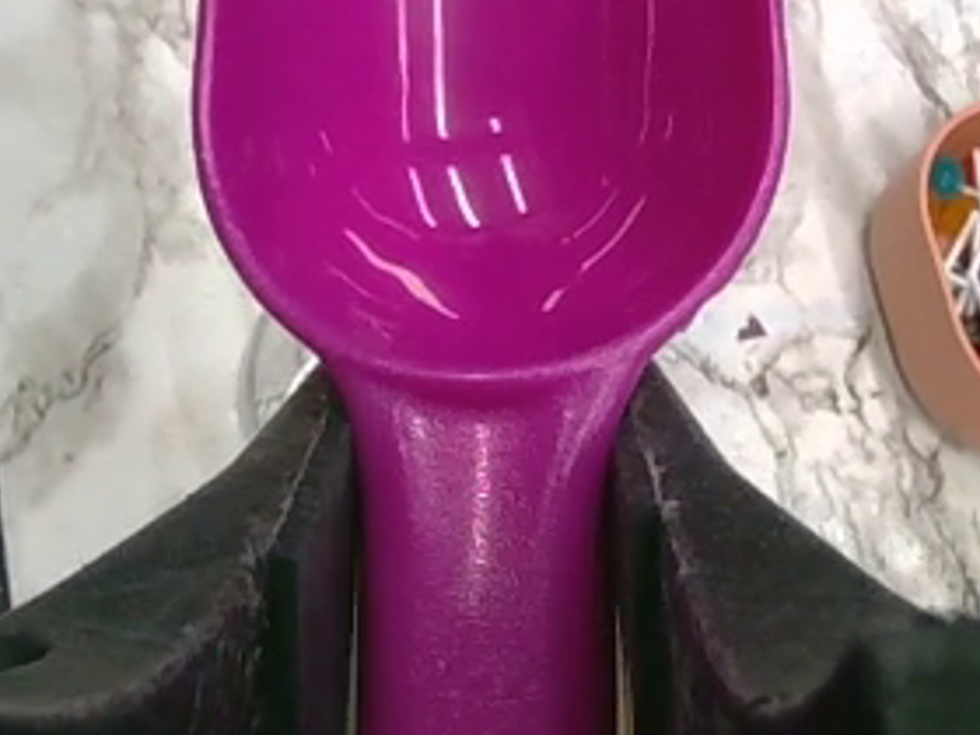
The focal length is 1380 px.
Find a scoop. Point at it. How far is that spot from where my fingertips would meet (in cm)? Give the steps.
Where the fingertips would meet: pixel (506, 389), depth ~ 14.9 cm
Scoop: pixel (491, 75), depth ~ 15.6 cm
Forward = object depth - fingertip depth = 15.6 - 14.9 = 0.7 cm
Right of the fingertips ~ -0.2 cm
Down from the fingertips ~ -3.5 cm
Distance = sqrt(forward**2 + right**2 + down**2) = sqrt(0.7**2 + (-0.2)**2 + (-3.5)**2) = 3.6 cm
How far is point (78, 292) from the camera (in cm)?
36.3
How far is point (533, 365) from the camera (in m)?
0.119
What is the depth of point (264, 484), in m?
0.107
